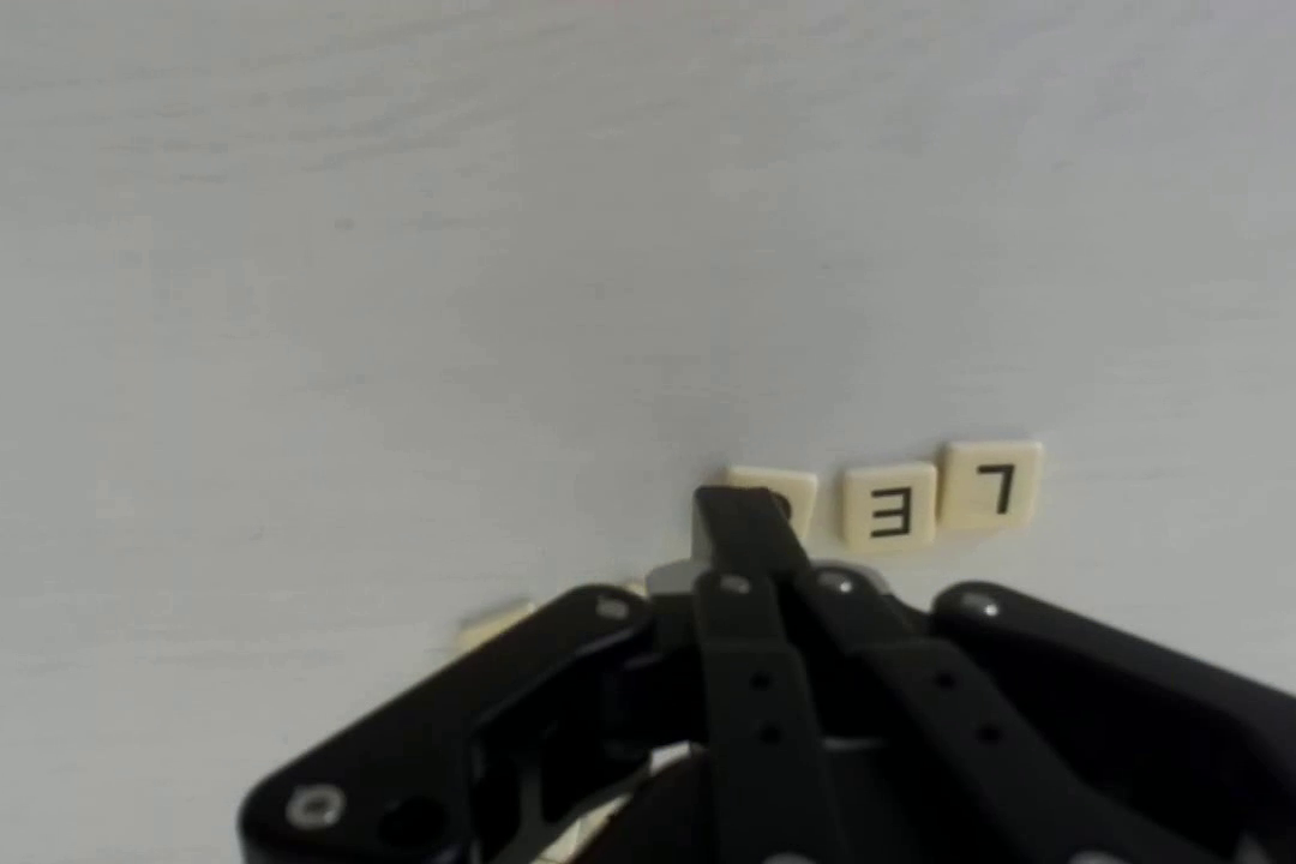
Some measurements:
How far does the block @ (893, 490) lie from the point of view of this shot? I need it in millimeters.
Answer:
It's 182mm away.
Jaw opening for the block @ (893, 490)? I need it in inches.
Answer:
roughly 0.8in
